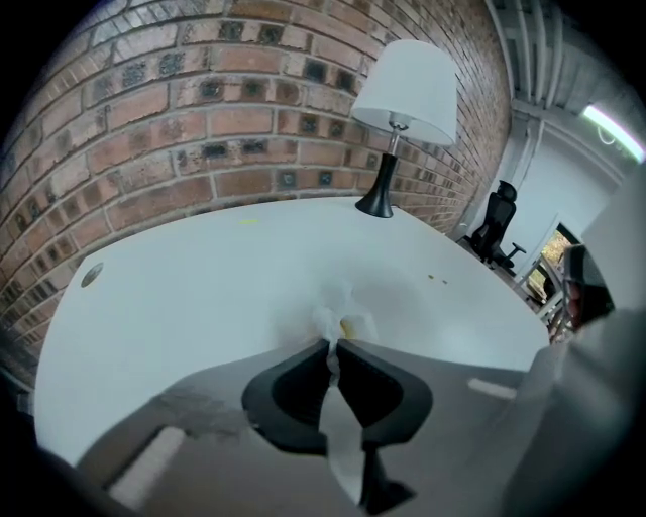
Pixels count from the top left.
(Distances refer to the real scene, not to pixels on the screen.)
* **the point at (284, 322) → the point at (202, 349) length:** 72 millimetres
* **the point at (354, 291) z distance from camera:** 160 millimetres
* **camera range to the point at (202, 349):** 91 millimetres
* **the point at (387, 356) z distance from camera:** 80 millimetres
* **depth at the point at (280, 237):** 217 millimetres
* **which farther the point at (225, 288) or the point at (401, 264):** the point at (401, 264)
* **camera-to-point at (284, 322) distance:** 123 millimetres
* **3D distance between the point at (280, 237) and the point at (354, 291):** 132 millimetres
